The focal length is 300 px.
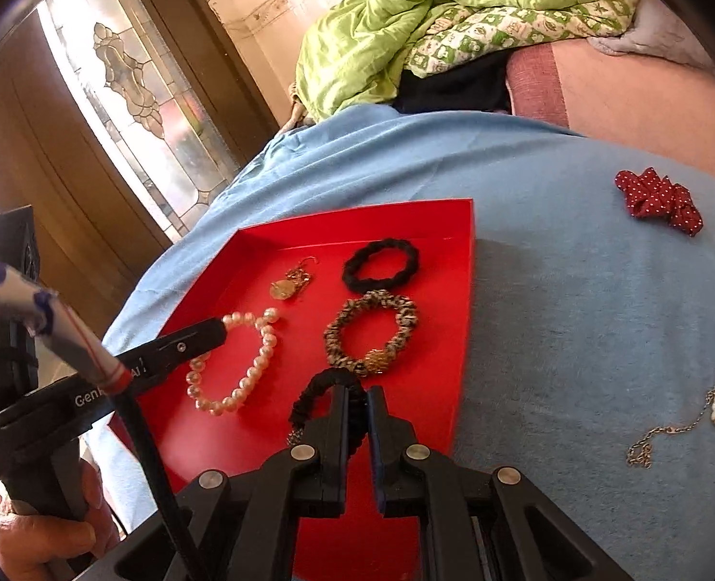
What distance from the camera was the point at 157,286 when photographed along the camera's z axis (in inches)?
13.88

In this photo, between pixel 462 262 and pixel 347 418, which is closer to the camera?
pixel 347 418

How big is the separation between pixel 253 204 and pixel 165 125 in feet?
2.194

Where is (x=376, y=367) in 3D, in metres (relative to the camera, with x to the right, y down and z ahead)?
(0.010, 0.041, 0.154)

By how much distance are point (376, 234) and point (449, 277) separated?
80 mm

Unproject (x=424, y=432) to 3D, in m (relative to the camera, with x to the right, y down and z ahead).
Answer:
(0.033, 0.067, 0.126)

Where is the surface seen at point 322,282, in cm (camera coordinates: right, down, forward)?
(-2.8, -0.6, 23.4)

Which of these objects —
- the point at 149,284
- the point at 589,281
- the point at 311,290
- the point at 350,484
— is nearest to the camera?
the point at 350,484

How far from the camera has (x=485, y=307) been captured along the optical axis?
173mm

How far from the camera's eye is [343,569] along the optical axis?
8.7 centimetres

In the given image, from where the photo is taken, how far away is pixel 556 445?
0.100 metres

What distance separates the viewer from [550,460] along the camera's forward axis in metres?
0.096

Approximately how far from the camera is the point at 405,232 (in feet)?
0.773

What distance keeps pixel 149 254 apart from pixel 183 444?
2.654ft

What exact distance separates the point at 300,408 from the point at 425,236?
6.29 inches

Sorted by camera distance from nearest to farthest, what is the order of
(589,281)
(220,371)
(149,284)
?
(589,281)
(220,371)
(149,284)

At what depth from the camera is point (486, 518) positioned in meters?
0.053

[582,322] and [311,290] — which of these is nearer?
[582,322]

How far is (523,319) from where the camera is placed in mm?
156

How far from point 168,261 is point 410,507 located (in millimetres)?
477

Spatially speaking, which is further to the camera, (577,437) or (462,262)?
(462,262)

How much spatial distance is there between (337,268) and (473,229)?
114 mm

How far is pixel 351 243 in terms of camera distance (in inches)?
10.21
